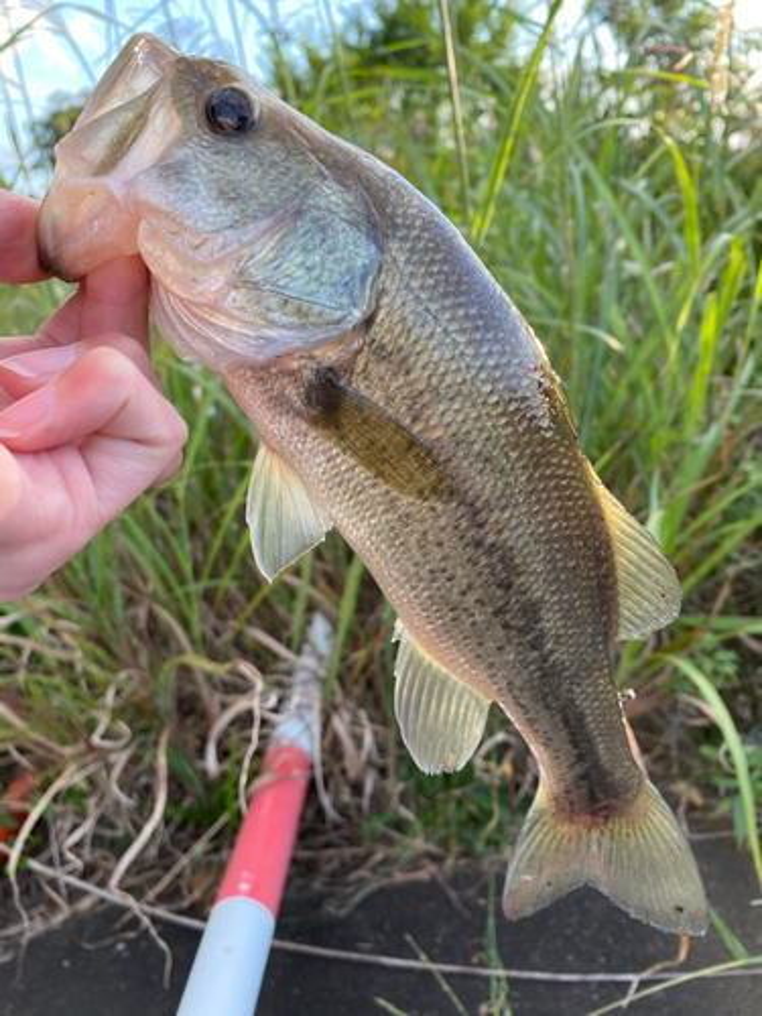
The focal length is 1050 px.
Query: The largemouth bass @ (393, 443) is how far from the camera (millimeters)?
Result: 260
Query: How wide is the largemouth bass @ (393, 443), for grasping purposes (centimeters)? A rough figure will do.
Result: 9
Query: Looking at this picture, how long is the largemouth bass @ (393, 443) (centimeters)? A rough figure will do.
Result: 26
